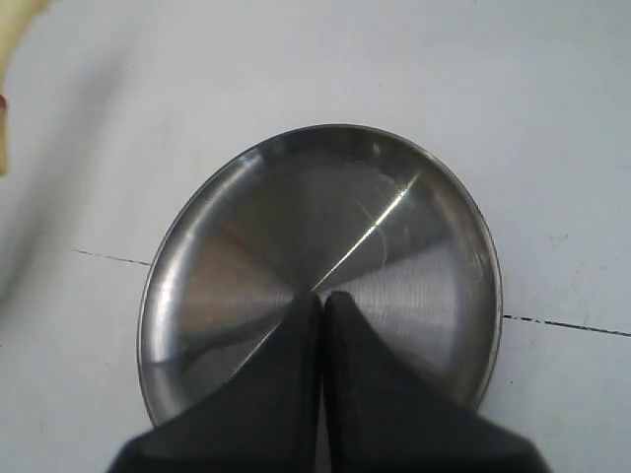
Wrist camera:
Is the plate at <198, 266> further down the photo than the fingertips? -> no
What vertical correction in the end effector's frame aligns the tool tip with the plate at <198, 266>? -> down: 9.5 cm
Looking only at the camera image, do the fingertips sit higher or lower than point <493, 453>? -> higher
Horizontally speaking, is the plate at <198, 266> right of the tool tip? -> no
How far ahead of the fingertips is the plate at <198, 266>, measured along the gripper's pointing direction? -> 24.2 cm
